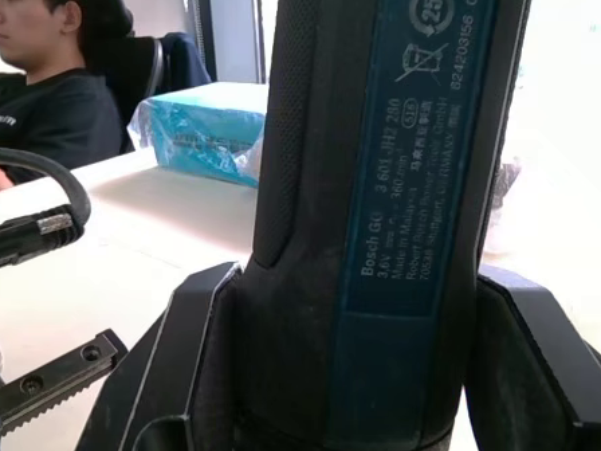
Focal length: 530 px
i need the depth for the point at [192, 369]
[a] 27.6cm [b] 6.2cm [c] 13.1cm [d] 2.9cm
[b] 6.2cm

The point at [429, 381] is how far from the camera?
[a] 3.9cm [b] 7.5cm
[b] 7.5cm

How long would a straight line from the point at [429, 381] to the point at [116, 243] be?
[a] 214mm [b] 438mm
[b] 438mm

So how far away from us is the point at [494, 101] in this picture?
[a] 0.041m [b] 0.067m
[b] 0.067m

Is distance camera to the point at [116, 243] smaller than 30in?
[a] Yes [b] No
[a] Yes

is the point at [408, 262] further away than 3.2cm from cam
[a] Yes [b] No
[a] Yes

